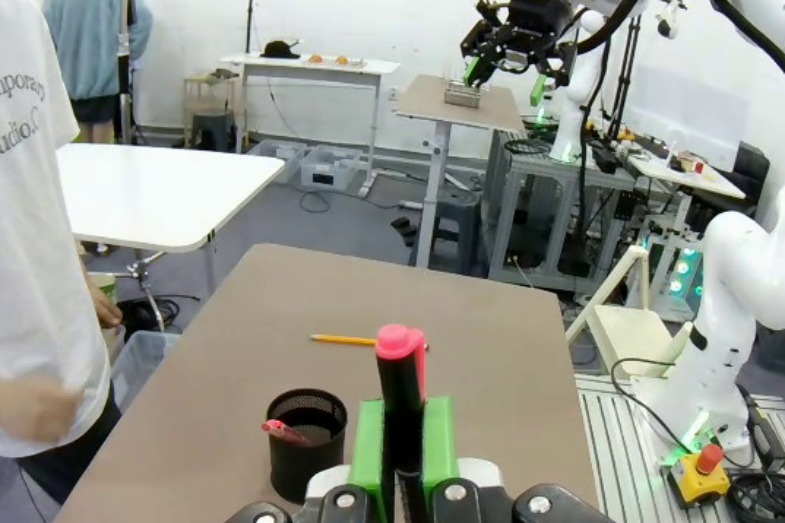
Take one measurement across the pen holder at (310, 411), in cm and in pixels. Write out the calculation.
Physical size ≈ 7.3 cm
Opposite edges: (269, 446), (342, 446)
Apparent size = 342 - 269 = 73 px
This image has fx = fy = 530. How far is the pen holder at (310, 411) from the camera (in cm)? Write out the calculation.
Distance from the camera = focal length · physical size / apparent size = 530 · 7.3 / 73 = 53.0 cm
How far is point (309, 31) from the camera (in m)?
3.837
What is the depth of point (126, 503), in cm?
49.3
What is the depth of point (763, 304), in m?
0.653
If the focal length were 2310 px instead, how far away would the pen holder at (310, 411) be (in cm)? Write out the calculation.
Distance from the camera = focal length · physical size / apparent size = 2310 · 7.3 / 73 = 231.0 cm
